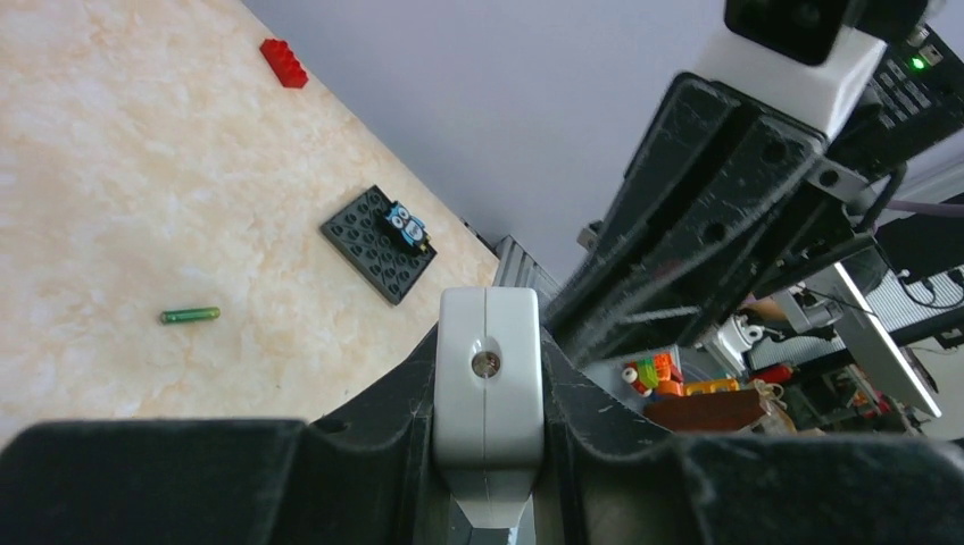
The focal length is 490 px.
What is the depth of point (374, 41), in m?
0.724
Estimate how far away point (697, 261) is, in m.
0.172
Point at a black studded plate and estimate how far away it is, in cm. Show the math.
Position in the image: (387, 261)
Opposite edges: (346, 206), (416, 279)
Size in pixels = sqrt((416 - 346)**2 + (279 - 206)**2) = 101 px
Real size ~ 12.5 cm
Depth = focal length * real size / size in pixels = 490 * 12.5 / 101 = 60.6 cm
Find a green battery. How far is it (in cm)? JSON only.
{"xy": [192, 315], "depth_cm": 40.8}
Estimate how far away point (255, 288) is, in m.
0.471
